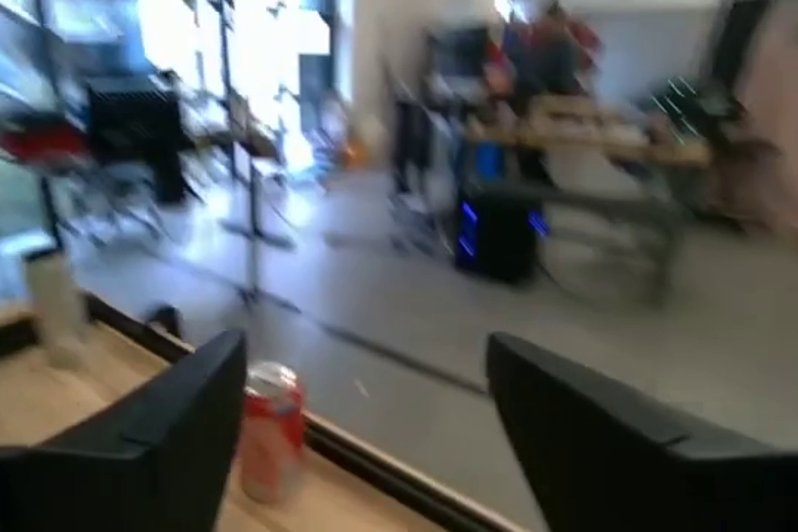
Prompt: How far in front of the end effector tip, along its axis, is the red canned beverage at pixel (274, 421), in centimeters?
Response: 23.7 cm.

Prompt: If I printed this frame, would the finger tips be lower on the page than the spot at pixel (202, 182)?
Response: Yes.

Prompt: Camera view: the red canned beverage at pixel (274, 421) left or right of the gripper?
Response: Left.

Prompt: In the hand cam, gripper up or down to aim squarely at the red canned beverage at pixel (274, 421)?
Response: Down.

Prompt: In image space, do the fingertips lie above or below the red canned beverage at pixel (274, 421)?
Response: Above.

